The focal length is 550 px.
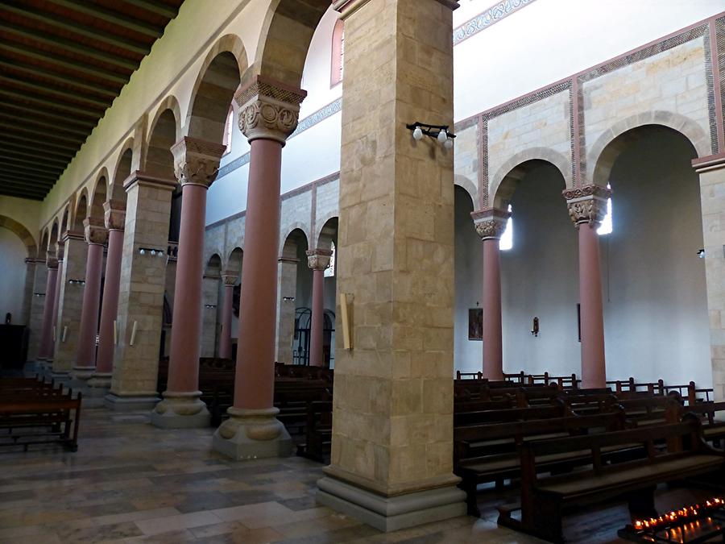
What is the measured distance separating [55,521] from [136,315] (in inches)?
276

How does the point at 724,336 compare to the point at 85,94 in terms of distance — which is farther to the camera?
the point at 85,94

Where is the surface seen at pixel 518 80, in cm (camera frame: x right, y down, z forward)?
(377, -464, 1335)

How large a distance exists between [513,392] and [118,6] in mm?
10056

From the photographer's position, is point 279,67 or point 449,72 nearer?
point 449,72

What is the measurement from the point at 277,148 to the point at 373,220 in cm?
312

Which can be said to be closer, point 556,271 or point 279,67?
point 279,67

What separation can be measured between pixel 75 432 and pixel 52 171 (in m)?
17.0

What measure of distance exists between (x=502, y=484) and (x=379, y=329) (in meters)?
2.23

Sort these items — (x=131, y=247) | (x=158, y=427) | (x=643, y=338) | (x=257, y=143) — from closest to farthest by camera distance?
(x=257, y=143), (x=158, y=427), (x=131, y=247), (x=643, y=338)

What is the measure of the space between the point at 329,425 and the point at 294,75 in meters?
4.57

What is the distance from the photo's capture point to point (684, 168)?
45.2 ft

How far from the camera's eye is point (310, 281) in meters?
26.2

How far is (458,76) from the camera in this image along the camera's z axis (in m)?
14.8

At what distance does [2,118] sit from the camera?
15.1 meters

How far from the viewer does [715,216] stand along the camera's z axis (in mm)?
9203

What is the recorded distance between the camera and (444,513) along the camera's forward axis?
4250mm

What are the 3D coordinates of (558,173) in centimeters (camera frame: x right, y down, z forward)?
(578, -290, 1627)

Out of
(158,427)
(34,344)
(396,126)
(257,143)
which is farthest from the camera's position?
(34,344)

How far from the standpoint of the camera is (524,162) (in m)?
13.0

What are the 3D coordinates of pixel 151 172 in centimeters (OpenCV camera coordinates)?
(-430, -201, 1121)

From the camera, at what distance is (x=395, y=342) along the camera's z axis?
4238 millimetres

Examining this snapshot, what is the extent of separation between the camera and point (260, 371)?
6.78m
